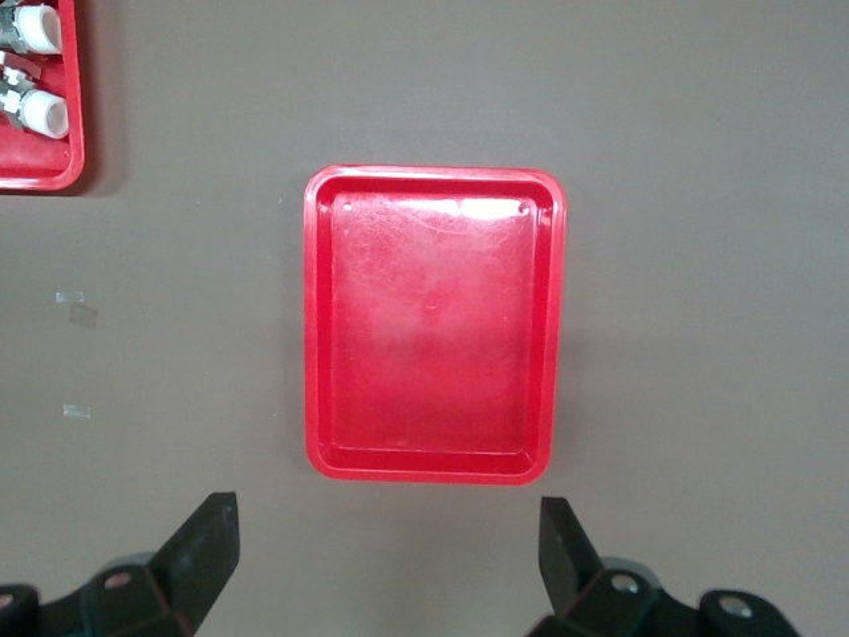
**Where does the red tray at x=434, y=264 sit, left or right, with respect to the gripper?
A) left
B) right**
B

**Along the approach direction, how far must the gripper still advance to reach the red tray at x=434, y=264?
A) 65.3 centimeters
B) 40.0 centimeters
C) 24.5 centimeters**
B

